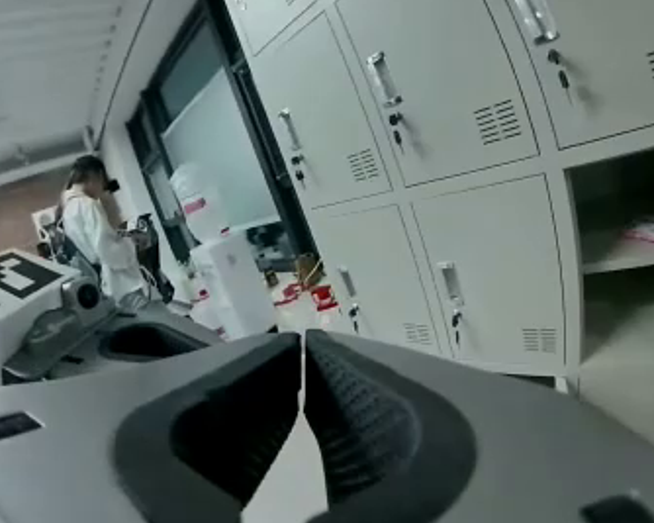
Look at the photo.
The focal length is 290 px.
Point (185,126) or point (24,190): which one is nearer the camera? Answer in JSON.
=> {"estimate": "point (185,126)"}
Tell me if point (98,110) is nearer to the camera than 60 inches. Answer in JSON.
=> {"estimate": false}
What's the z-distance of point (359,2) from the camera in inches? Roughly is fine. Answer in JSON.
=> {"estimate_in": 18}
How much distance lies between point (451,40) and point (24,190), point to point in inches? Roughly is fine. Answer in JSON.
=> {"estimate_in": 211}
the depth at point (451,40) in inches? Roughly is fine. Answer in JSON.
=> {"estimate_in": 17}
